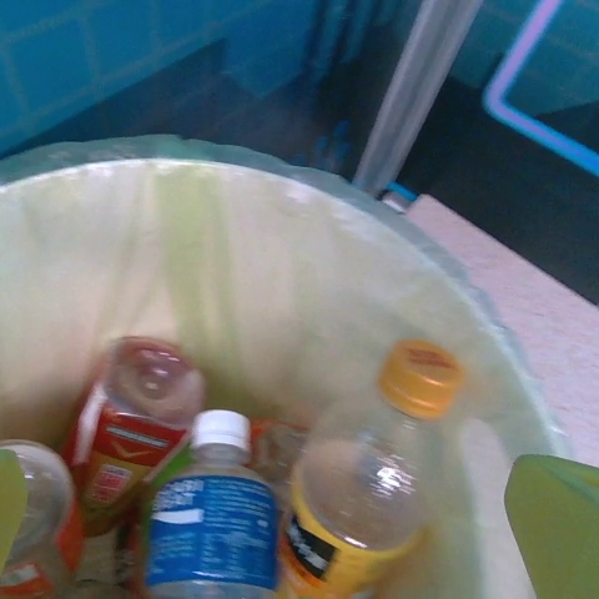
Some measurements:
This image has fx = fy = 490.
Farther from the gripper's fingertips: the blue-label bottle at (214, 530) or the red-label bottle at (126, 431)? The red-label bottle.
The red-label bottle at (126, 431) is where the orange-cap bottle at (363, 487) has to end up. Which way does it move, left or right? Left.
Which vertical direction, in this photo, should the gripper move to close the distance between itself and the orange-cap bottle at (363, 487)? Down.
